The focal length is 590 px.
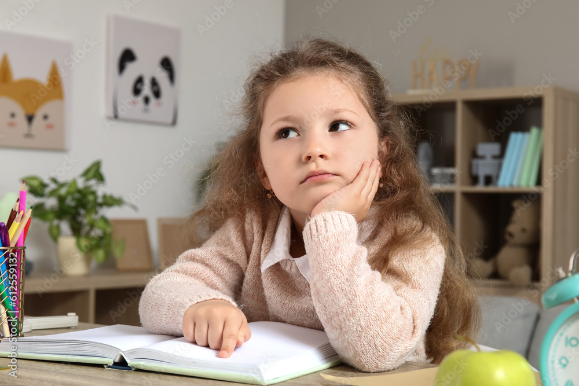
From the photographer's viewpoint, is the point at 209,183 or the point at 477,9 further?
the point at 477,9

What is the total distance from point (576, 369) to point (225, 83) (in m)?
2.97

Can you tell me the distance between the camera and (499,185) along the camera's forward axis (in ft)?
8.36

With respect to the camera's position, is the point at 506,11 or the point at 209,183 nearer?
the point at 209,183

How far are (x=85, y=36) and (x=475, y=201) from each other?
6.38 feet

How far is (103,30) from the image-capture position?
280 cm

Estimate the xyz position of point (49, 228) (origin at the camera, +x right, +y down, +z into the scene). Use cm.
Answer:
(-99, 15, 245)

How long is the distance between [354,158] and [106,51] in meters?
2.25

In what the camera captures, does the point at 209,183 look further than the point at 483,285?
No

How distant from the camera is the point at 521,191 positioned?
8.11 ft

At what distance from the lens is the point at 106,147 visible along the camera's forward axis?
9.27 ft

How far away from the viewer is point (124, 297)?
106 inches

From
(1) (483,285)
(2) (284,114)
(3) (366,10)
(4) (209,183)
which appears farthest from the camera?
(3) (366,10)

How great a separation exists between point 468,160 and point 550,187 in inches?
15.7

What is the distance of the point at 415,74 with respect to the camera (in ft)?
9.25

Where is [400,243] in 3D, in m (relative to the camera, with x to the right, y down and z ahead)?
(0.16, 0.07, 0.83)

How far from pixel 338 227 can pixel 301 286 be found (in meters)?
0.21

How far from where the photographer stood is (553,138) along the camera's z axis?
2.39m

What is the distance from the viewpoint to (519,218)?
2529 millimetres

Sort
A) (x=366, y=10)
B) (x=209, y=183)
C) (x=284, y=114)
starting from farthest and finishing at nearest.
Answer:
(x=366, y=10) > (x=209, y=183) > (x=284, y=114)

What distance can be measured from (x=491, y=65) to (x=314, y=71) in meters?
2.17

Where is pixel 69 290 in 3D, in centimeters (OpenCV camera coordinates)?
(-87, 38, 234)

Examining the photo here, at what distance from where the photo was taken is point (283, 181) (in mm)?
877
